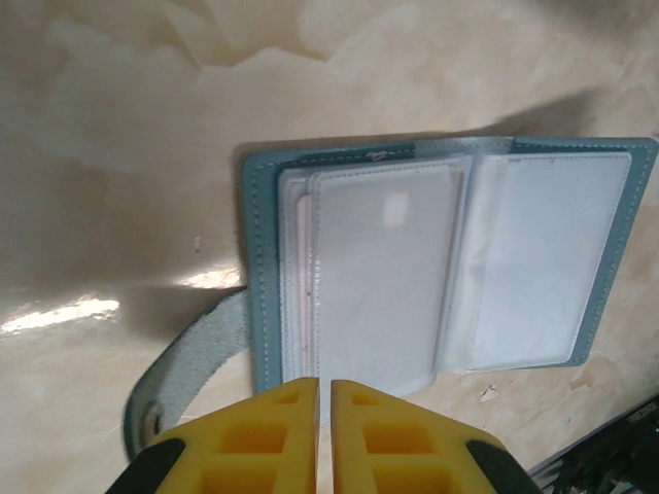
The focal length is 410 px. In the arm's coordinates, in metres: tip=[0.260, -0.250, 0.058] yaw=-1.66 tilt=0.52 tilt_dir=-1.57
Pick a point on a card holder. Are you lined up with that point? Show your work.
Card holder: at (259, 257)
Going straight down, the gripper lands at: (265, 320)
Gap right in the image ≈ 0.000 m
Gap up in the image ≈ 0.020 m
Image right, in the arm's axes = (cos(yaw), sin(yaw)) = (cos(-1.66), sin(-1.66)) = (-0.089, -0.996)
Image up, in the arm's axes = (-sin(yaw), cos(yaw)) = (0.996, -0.089)
Move = gap right × image right + gap up × image up = 0.000 × (-0.089, -0.996) + 0.020 × (0.996, -0.089) = (0.020, -0.002) m
Goal = tip + move = (0.260, -0.250) + (0.020, -0.002) = (0.280, -0.252) m
Length of the move = √(0.020² + (-0.002)²) = 0.02010 m
Lined up (within 0.02 m)? 0.02010 ≥ 0.02, so no
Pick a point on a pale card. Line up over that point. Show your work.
Pale card: at (380, 278)
Going straight down, the gripper lands at: (265, 320)
Gap right in the image ≈ 0.038 m
Gap up in the image ≈ 0.008 m
Image right, in the arm's axes = (cos(yaw), sin(yaw)) = (cos(-1.66), sin(-1.66)) = (-0.089, -0.996)
Image up, in the arm's axes = (-sin(yaw), cos(yaw)) = (0.996, -0.089)
Move = gap right × image right + gap up × image up = 0.038 × (-0.089, -0.996) + 0.008 × (0.996, -0.089) = (0.005, -0.039) m
Goal = tip + move = (0.260, -0.250) + (0.005, -0.039) = (0.265, -0.289) m
Length of the move = √(0.005² + (-0.039)²) = 0.039 m
Lined up before the move (within 0.02 m)? 0.039 ≥ 0.02, so no
